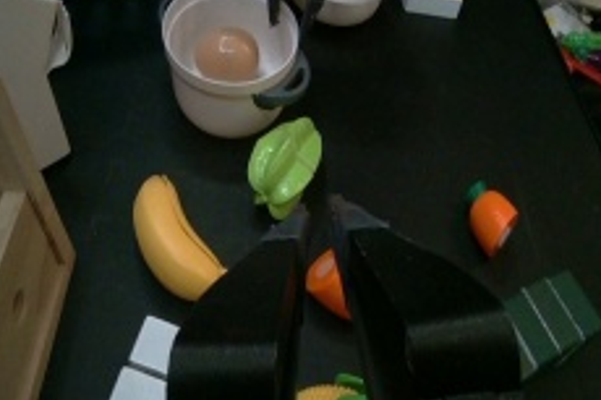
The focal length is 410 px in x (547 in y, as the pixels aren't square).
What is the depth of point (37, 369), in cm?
22.8
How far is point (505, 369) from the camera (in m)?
0.07
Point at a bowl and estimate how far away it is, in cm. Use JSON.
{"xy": [220, 108], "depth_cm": 32.7}
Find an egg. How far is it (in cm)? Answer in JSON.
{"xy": [226, 56], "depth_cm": 35.8}
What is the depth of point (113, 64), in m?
0.38
